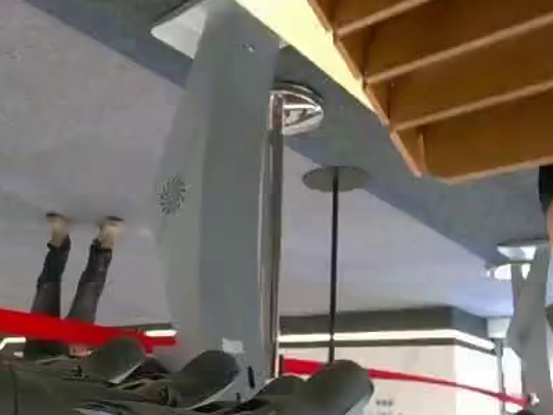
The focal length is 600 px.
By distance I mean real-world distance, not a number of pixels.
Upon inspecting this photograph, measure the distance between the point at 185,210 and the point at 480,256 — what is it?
2.586 meters

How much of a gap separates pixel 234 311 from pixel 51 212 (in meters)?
2.130

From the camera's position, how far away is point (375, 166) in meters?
2.438

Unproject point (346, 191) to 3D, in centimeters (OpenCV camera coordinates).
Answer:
(29.4, -6.6, 270.0)

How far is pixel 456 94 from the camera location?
0.841 ft

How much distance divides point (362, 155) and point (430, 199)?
1.853 feet

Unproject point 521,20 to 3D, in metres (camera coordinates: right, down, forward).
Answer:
(0.084, -0.065, 0.224)

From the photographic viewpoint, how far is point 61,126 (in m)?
2.157

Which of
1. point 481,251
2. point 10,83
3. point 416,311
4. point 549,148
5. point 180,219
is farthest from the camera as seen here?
point 416,311

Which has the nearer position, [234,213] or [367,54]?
[367,54]

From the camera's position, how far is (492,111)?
0.277 meters

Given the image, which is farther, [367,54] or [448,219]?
[448,219]

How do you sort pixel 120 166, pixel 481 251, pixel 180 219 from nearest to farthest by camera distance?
pixel 180 219 → pixel 120 166 → pixel 481 251

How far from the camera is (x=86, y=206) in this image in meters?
2.986

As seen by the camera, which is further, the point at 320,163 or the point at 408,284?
the point at 408,284

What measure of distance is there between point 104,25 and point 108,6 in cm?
8.3

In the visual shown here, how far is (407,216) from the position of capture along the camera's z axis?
116.34 inches

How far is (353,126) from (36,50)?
1065mm

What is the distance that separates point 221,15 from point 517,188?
161.7cm

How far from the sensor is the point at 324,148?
228.8 centimetres

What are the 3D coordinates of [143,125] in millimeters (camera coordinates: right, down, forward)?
(-483, -296, 2131)

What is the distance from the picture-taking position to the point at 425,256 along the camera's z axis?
357.7cm

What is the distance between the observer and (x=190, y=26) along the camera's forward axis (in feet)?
5.109
